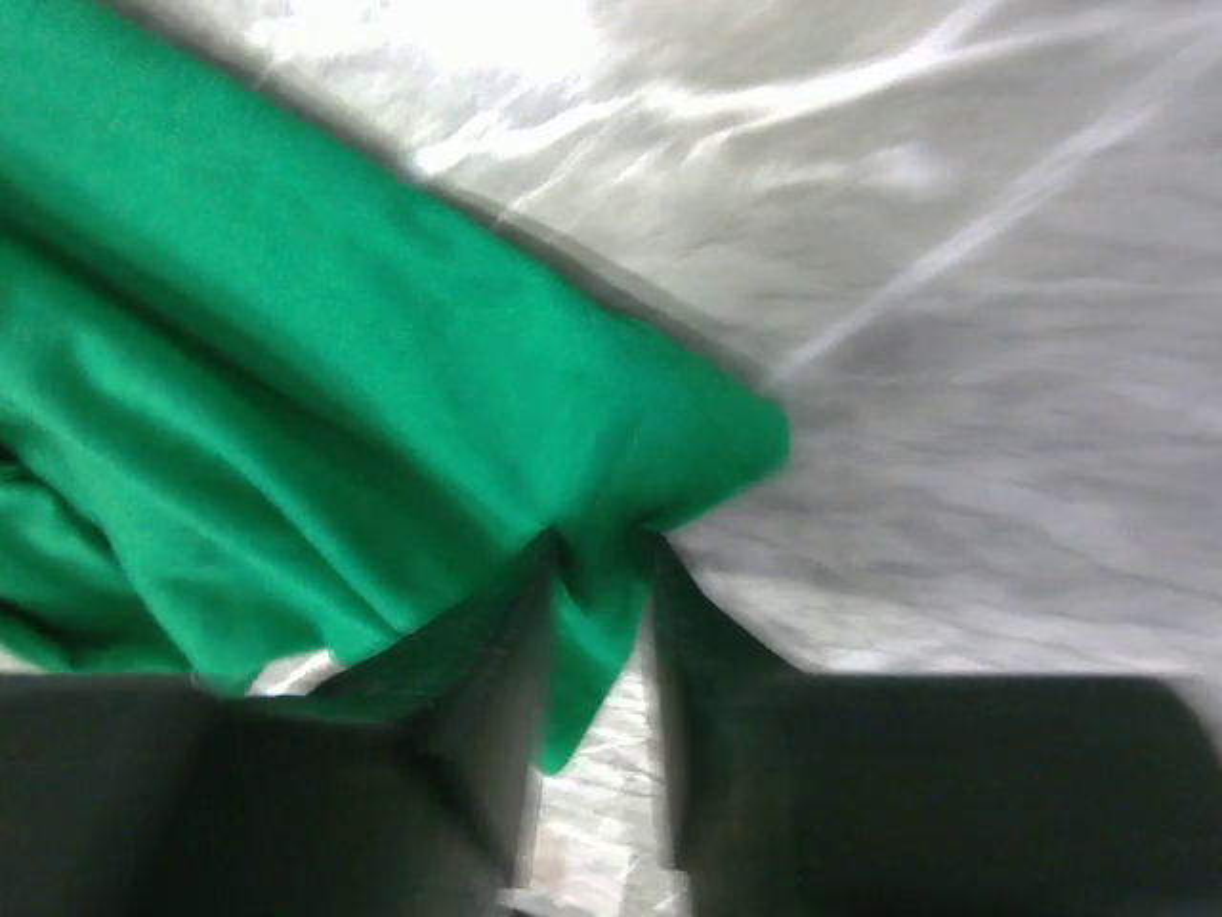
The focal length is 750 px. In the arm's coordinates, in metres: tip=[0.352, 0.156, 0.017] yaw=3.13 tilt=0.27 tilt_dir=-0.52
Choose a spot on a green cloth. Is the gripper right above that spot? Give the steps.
Green cloth: pixel (302, 402)
Where the gripper would land: (599, 547)
Gap right in the picture ≈ -0.055 m
Gap up in the picture ≈ 0.028 m
Picture right, in the arm's axes = (cos(yaw), sin(yaw)) = (cos(3.13), sin(3.13)) = (-1.000, 0.012)
Picture up, in the arm's axes = (-sin(yaw), cos(yaw)) = (-0.012, -1.000)
Move = gap right × picture right + gap up × picture up = -0.055 × (-1.000, 0.012) + 0.028 × (-0.012, -1.000) = (0.055, -0.029) m
Target = tip + move = (0.352, 0.156) + (0.055, -0.029) = (0.407, 0.127) m
Length of the move = √(0.055² + (-0.029)²) = 0.062 m
Lined up (within 0.02 m)? 0.062 ≥ 0.02, so no
